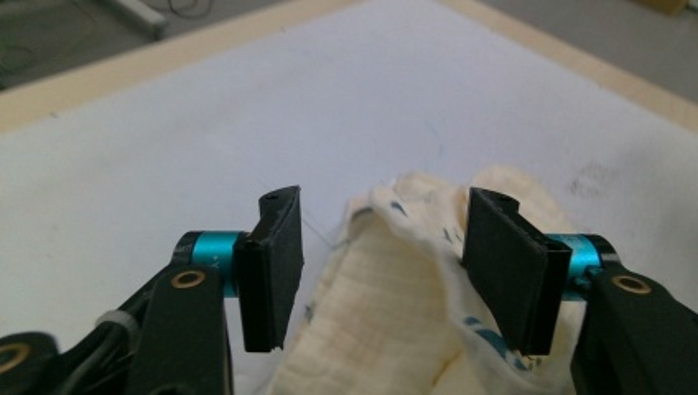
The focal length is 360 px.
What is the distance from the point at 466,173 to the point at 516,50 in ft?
0.702

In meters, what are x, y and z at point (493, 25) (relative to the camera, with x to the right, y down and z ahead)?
(0.174, -0.204, 0.424)

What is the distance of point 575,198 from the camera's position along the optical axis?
25.5cm

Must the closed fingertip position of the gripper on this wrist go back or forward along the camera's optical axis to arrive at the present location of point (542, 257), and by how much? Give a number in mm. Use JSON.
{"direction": "back", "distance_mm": 42}

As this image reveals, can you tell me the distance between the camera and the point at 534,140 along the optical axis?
11.42 inches

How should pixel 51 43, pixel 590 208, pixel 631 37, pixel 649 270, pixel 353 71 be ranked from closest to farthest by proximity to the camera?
pixel 649 270, pixel 590 208, pixel 353 71, pixel 51 43, pixel 631 37

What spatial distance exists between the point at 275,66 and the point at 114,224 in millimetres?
182

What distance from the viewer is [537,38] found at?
425mm

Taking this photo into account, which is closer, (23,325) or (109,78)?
(23,325)

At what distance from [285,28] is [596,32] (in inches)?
86.98

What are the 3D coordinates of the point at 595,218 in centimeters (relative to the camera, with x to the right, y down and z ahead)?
(17.1, 1.5, 24.5)

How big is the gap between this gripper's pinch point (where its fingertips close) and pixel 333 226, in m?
0.103

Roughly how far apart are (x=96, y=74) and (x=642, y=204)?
0.429 meters

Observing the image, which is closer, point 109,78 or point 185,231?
point 185,231

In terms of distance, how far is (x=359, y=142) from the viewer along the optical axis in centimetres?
26.1

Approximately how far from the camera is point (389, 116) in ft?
0.934

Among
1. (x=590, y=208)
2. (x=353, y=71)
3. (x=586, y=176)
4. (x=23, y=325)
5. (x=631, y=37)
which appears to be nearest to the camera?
(x=23, y=325)

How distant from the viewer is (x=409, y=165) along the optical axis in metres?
0.252

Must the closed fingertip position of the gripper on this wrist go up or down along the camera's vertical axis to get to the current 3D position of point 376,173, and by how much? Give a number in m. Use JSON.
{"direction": "up", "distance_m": 0.022}

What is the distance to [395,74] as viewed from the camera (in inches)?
12.73

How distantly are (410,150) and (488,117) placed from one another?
0.088 meters

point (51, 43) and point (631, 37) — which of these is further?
point (631, 37)

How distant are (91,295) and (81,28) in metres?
1.675

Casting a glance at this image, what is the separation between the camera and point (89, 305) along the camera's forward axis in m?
0.169

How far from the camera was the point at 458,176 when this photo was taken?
0.252m

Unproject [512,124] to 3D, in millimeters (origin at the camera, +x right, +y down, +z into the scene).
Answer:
(139, -61, 300)

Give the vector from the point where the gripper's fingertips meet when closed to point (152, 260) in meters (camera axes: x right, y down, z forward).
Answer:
(-0.114, 0.027, 0.075)
